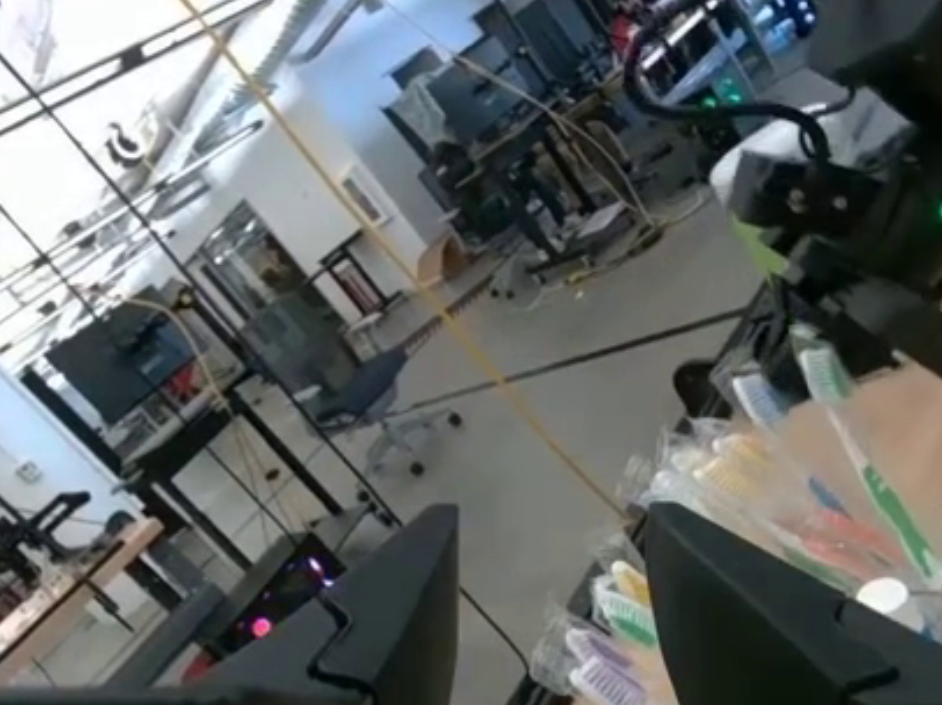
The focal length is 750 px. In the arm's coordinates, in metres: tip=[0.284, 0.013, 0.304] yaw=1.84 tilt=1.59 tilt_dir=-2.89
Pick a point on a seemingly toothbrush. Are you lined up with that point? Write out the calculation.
Seemingly toothbrush: pixel (831, 386)
Going straight down, the gripper lands: below the picture
Error right in the picture ~ 0.103 m
Error up in the picture ~ 0.255 m
Picture right, in the arm's axes = (cos(yaw), sin(yaw)) = (cos(1.84), sin(1.84)) = (-0.266, 0.964)
Picture up, in the arm's axes = (-sin(yaw), cos(yaw)) = (-0.964, -0.266)
Move = error right * picture right + error up * picture up = 0.103 * (-0.266, 0.964) + 0.255 * (-0.964, -0.266) = (-0.273, 0.031) m
Goal = tip + move = (0.284, 0.013) + (-0.273, 0.031) = (0.011, 0.044) m
Length of the move = sqrt((-0.273)**2 + 0.031**2) = 0.275 m
Lined up (within 0.02 m)? 0.275 >= 0.02, so no
